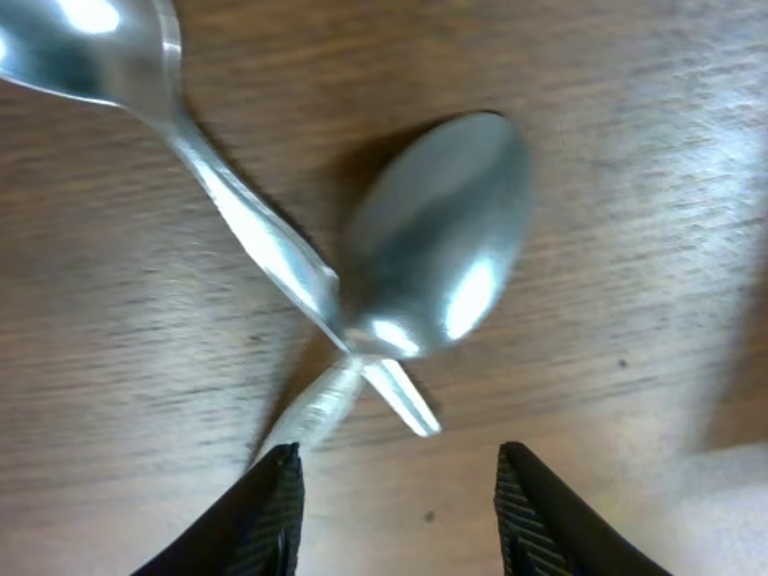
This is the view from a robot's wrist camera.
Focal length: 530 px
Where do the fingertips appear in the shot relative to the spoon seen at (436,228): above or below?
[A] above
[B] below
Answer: B
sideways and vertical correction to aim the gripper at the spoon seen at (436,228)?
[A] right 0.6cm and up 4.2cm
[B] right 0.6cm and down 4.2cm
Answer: A
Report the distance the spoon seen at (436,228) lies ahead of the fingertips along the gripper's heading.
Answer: 1.0cm
